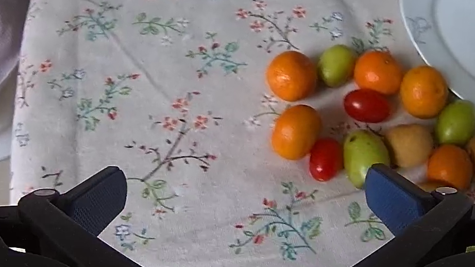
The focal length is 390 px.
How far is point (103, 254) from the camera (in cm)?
6.8
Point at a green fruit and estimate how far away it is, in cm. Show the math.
Pixel: (366, 149)
Opposite edges: (344, 169), (381, 139)
Size in the image = √((381 − 344)² + (169 − 139)²) = 48 px
Actual size ≈ 2.7 cm
Depth = focal length × actual size ÷ size in the image = 390 × 2.7 ÷ 48 = 21.9 cm
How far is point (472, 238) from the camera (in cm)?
8.0
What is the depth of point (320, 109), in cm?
24.6
